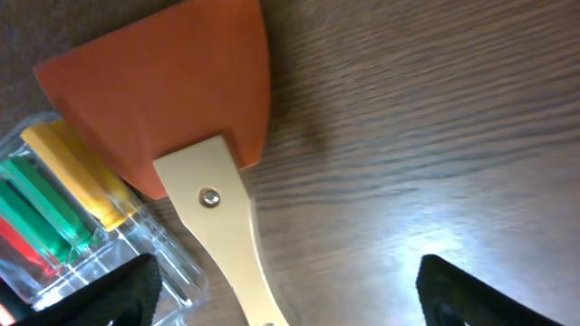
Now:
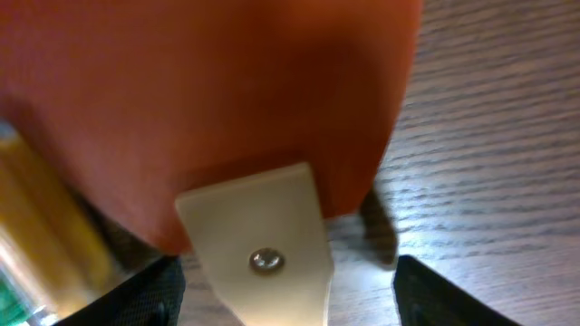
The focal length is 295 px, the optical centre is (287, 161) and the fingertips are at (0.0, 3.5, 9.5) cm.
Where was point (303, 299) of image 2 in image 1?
[234, 221]
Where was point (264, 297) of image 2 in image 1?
[209, 219]
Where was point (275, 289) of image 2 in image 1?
[217, 216]
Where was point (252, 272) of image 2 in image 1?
[202, 205]
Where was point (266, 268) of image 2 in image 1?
[211, 203]
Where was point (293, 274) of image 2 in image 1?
[226, 206]
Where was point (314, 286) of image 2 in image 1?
[238, 210]
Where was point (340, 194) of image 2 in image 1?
[249, 154]
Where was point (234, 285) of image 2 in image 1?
[192, 214]
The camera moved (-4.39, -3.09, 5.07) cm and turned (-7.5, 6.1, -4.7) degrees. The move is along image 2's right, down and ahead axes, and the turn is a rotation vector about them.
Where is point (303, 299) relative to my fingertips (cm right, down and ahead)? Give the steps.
In image 1: (234, 221)
Lens distortion: small
Without the rotation = (234, 221) rotated by (7.5, -6.1, 4.7) degrees = (199, 177)
Parallax in y = 177 - 299 = -122 px
Pixels from centre = 177 - 161 = 16 px
Depth = (focal length * move down - pixels from centre * move ahead) / parallax = (295 * (-3.09) - 16 * 5.07) / (-122) = (-911.55 - 81.12) / (-122) = -992.67 / (-122) = 8.1 cm
Right of the camera = (x - centre x) * depth / focal length = (303 - 287) * 8.1 / 295 = 0.4 cm
Down from the camera = (y - centre y) * depth / focal length = (299 - 161) * 8.1 / 295 = 3.8 cm
From the fingertips = (right, down, depth) - fingertips = (0.4, 3.8, 8.1) - (0.0, 3.5, 9.5) = (0.4, 0.3, -1.4) cm
Would closing now pinch that exact spot? yes
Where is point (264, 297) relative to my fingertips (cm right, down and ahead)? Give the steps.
In image 1: (209, 219)
Lens distortion: small
Without the rotation = (209, 219) rotated by (7.5, -6.1, 4.7) degrees = (173, 173)
Parallax in y = 173 - 297 = -124 px
Pixels from centre = 173 - 161 = 12 px
Depth = (focal length * move down - pixels from centre * move ahead) / parallax = (295 * (-3.09) - 12 * 5.07) / (-124) = (-911.55 - 60.84) / (-124) = -972.39 / (-124) = 7.8 cm
Right of the camera = (x - centre x) * depth / focal length = (264 - 287) * 7.8 / 295 = -0.6 cm
Down from the camera = (y - centre y) * depth / focal length = (297 - 161) * 7.8 / 295 = 3.6 cm
From the fingertips = (right, down, depth) - fingertips = (-0.6, 3.6, 7.8) - (0.0, 3.5, 9.5) = (-0.6, 0.1, -1.7) cm
Would closing now pinch that exact spot? yes
